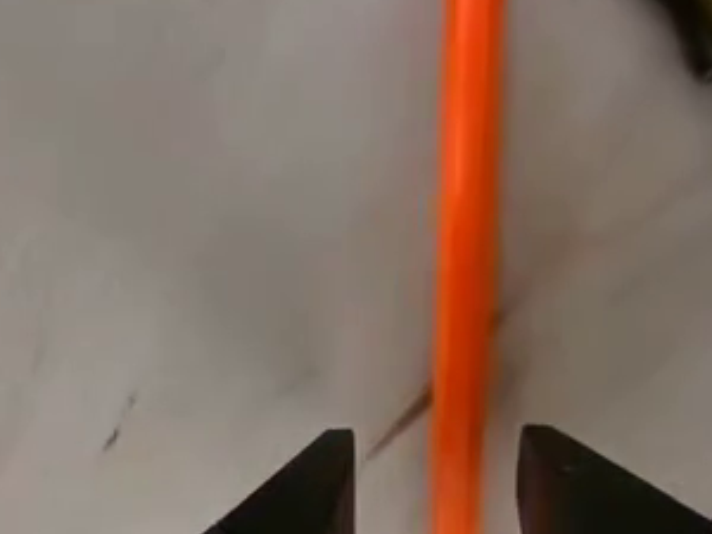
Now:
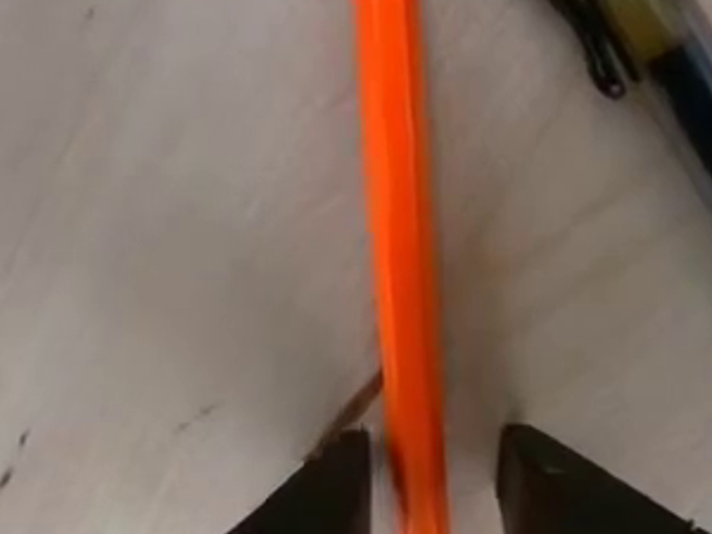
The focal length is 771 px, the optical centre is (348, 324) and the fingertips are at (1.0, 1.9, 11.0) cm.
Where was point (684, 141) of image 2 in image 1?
out of view
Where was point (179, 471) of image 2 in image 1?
[269, 438]
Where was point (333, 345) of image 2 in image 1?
[421, 320]
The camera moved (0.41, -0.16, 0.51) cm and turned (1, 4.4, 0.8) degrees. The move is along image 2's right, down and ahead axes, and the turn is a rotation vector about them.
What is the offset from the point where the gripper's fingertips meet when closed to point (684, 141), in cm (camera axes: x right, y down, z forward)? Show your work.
Same point in image 1: out of view, so can't triangulate
Estimated depth ≈ 9.2 cm
Right of the camera = (x − centre x) × depth / focal length = (684 − 348) × 9.2 / 771 = 4.0 cm
Down from the camera = (y − centre y) × depth / focal length = (141 − 324) × 9.2 / 771 = -2.2 cm
From the fingertips = (right, down, depth) − fingertips = (4.0, -2.2, 9.2) − (1.0, 1.9, 11.0) = (3.0, -4.1, -1.8) cm
Is that point where the fingertips would close? no
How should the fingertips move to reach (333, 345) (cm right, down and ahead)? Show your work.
Same point in image 1: (421, 320)
Lens distortion: small
With the camera's turn undone = (421, 320) rotated by (-1, -4.4, -0.8) degrees = (362, 333)
Shift in x = 362 − 333 = 29 px
Pixels from centre = 362 − 348 = 14 px
Depth = (focal length × move right − pixels from centre × move ahead) / shift = (771 × 0.41 − 14 × 0.51) / 29 = (316.11 − 7.14) / 29 = 308.97 / 29 = 10.7 cm
Right of the camera = (x − centre x) × depth / focal length = (333 − 348) × 10.7 / 771 = -0.2 cm
Down from the camera = (y − centre y) × depth / focal length = (345 − 324) × 10.7 / 771 = 0.3 cm
From the fingertips = (right, down, depth) − fingertips = (-0.2, 0.3, 10.7) − (1.0, 1.9, 11.0) = (-1.2, -1.6, -0.3) cm
Is that point where the fingertips would close? maybe
